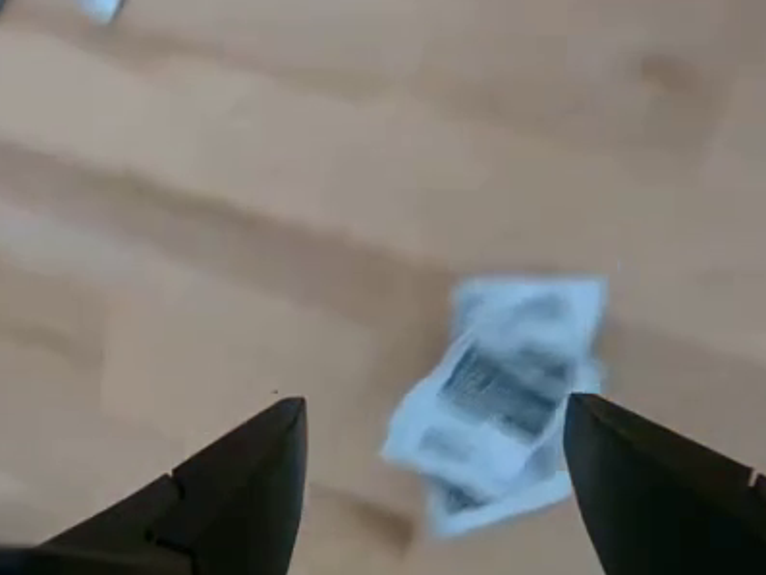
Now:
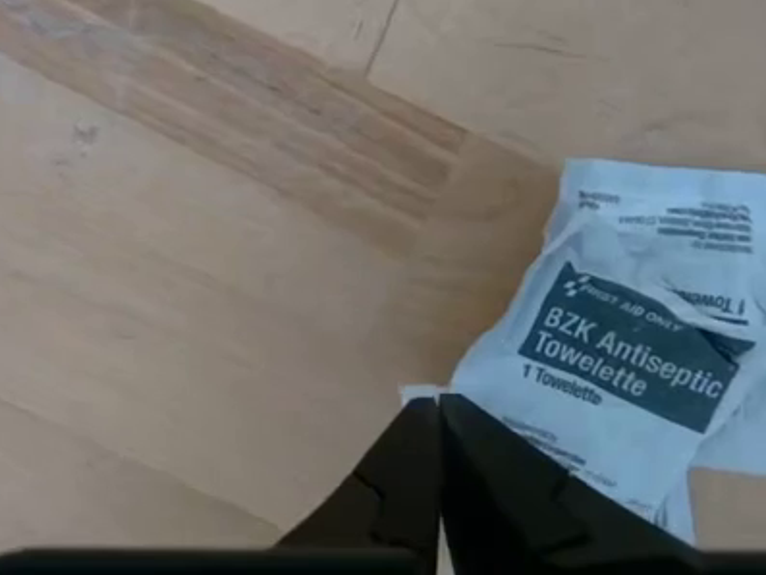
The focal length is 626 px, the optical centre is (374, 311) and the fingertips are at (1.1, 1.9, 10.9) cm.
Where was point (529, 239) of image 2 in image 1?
[442, 312]
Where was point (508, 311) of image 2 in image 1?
[436, 368]
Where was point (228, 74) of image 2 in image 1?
[274, 244]
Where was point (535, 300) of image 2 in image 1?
[452, 363]
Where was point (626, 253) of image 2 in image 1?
[501, 334]
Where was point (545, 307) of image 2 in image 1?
[457, 367]
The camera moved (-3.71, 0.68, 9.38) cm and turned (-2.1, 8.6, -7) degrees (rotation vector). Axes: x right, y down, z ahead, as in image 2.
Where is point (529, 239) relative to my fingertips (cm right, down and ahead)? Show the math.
In image 1: (442, 312)
Lens distortion: small
Without the rotation = (442, 312) rotated by (2.1, -8.6, 7) degrees = (349, 292)
Shift in x = 349 - 529 = -180 px
Pixels from centre = 349 - 374 = -25 px
Depth = (focal length * move right - pixels from centre * move ahead) / shift = (626 * (-3.71) - (-25) * 9.38) / (-180) = (-2322.46 - (-234.5)) / (-180) = -2087.96 / (-180) = 11.6 cm
Right of the camera = (x - centre x) * depth / focal length = (529 - 374) * 11.6 / 626 = 2.9 cm
Down from the camera = (y - centre y) * depth / focal length = (239 - 311) * 11.6 / 626 = -1.3 cm
From the fingertips = (right, down, depth) - fingertips = (2.9, -1.3, 11.6) - (1.1, 1.9, 10.9) = (1.8, -3.2, 0.7) cm
Between the fingers? no
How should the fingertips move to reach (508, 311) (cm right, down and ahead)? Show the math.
In image 1: (436, 368)
Lens distortion: small
Without the rotation = (436, 368) rotated by (2.1, -8.6, 7) degrees = (336, 346)
Shift in x = 336 - 508 = -172 px
Pixels from centre = 336 - 374 = -38 px
Depth = (focal length * move right - pixels from centre * move ahead) / shift = (626 * (-3.71) - (-38) * 9.38) / (-172) = (-2322.46 - (-356.44)) / (-172) = -1966.02 / (-172) = 11.4 cm
Right of the camera = (x - centre x) * depth / focal length = (508 - 374) * 11.4 / 626 = 2.4 cm
Down from the camera = (y - centre y) * depth / focal length = (311 - 311) * 11.4 / 626 = 0.0 cm
From the fingertips = (right, down, depth) - fingertips = (2.4, 0.0, 11.4) - (1.1, 1.9, 10.9) = (1.3, -1.9, 0.5) cm
Between the fingers? maybe
